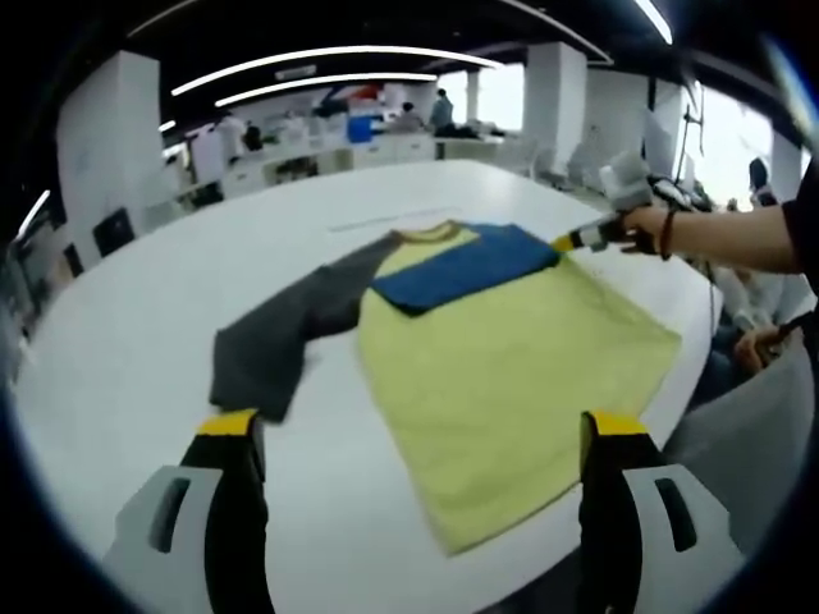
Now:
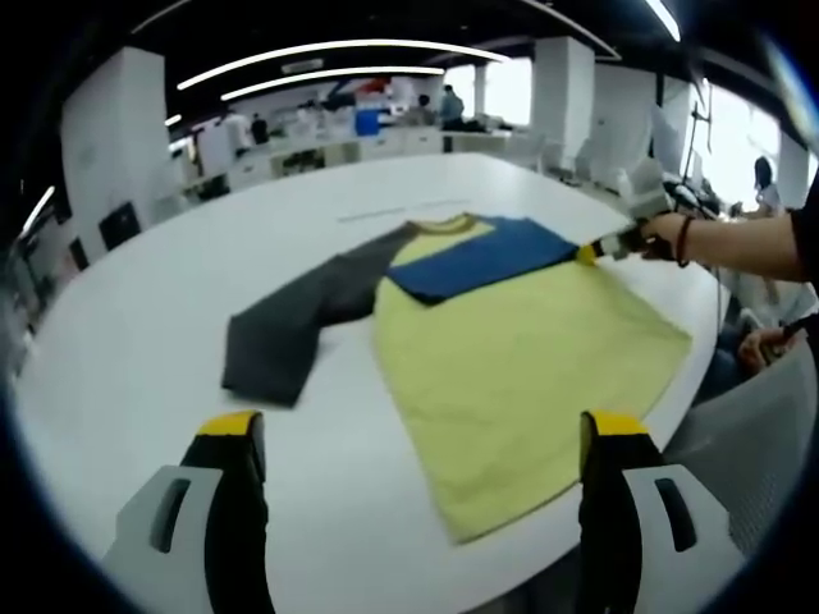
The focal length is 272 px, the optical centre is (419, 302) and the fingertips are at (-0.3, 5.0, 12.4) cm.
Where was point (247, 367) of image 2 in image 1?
[234, 383]
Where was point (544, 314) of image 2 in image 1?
[530, 320]
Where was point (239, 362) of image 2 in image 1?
[226, 378]
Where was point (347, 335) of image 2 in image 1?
[333, 348]
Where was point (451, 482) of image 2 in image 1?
[442, 492]
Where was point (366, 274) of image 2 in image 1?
[351, 285]
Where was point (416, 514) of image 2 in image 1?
[408, 525]
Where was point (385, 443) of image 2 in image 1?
[375, 455]
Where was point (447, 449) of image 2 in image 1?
[437, 460]
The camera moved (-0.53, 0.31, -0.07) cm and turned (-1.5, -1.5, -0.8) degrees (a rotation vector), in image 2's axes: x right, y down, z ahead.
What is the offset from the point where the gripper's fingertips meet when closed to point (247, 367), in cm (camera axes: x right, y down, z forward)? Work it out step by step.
Same point in image 1: (234, 383)
Lens distortion: too large to triangulate
Estimated depth: about 22.9 cm
Right of the camera: about -17.3 cm
Down from the camera: about 6.6 cm
From the fingertips = (right, down, depth) - fingertips = (-17.3, 6.6, 22.9) - (-0.3, 5.0, 12.4) = (-17.0, 1.6, 10.5) cm
Between the fingers? no
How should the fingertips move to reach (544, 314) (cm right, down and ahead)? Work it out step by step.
Same point in image 1: (530, 320)
Lens distortion: small
Corrected for the turn = (530, 320) rotated by (1.5, 1.5, 0.8) degrees = (538, 315)
Disparity in x = 538 - 544 = -6 px, too small to triangulate
Estimated depth: about 29.2 cm
Right of the camera: about 14.5 cm
Down from the camera: about 1.3 cm
From the fingertips = (right, down, depth) - fingertips = (14.5, 1.3, 29.2) - (-0.3, 5.0, 12.4) = (14.8, -3.7, 16.8) cm
Between the fingers? no
